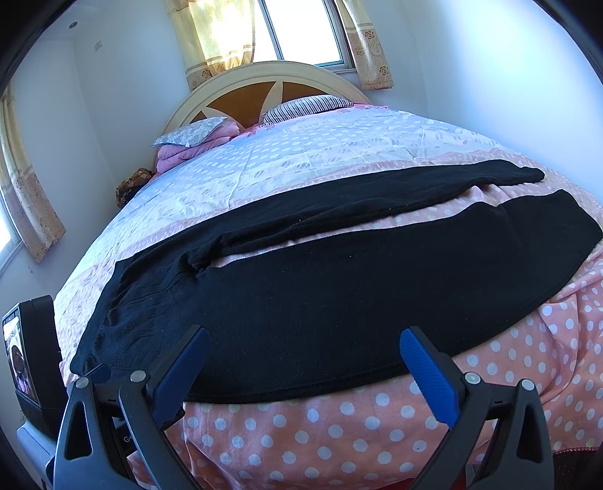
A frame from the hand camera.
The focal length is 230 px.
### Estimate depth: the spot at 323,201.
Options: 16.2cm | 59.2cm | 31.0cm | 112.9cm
31.0cm

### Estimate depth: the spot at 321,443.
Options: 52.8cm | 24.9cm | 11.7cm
11.7cm

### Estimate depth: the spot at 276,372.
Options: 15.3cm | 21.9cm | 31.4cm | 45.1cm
15.3cm

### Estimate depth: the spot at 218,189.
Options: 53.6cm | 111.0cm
53.6cm

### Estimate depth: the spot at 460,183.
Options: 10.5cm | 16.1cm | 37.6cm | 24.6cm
24.6cm

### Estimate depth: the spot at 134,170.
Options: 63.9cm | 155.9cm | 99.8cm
155.9cm

